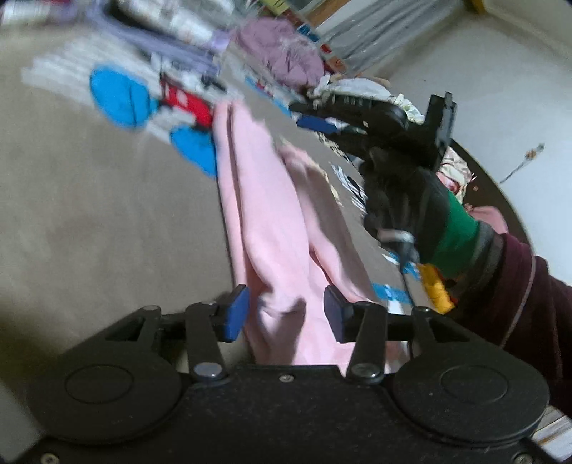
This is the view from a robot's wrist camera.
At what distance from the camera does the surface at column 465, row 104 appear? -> about 135.8 cm
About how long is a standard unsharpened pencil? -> About 19 cm (7.5 inches)
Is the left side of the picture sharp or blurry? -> Blurry
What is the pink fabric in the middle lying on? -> A greyish-brown surface
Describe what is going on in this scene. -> A black gripper at the bottom of the view is over a pink piece of fabric or clothing spread on a greyish-brown surface. On the right, a person in a dark red sleeve holds another black gripper-like device. More cloth and other items are visible in the blurry background.
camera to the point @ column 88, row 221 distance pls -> about 11.2 cm
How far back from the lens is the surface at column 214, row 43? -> about 37.8 cm
